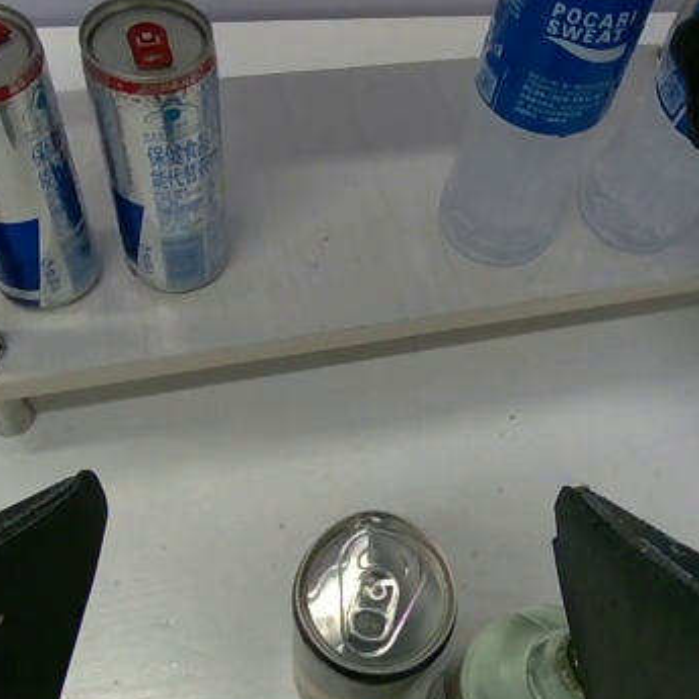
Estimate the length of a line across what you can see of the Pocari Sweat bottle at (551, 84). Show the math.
Physical size ≈ 6.1 cm
Opposite edges: (480, 61), (611, 104)
Size in pixels = √((611 − 480)² + (104 − 61)²) = 138 px
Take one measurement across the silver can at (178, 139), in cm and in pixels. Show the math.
Physical size ≈ 4.9 cm
Opposite edges: (104, 150), (220, 134)
Size in pixels = √((220 − 104)² + (150 − 134)²) = 117 px
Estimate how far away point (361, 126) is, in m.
0.478
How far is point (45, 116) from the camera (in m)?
0.310
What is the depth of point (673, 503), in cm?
45.2
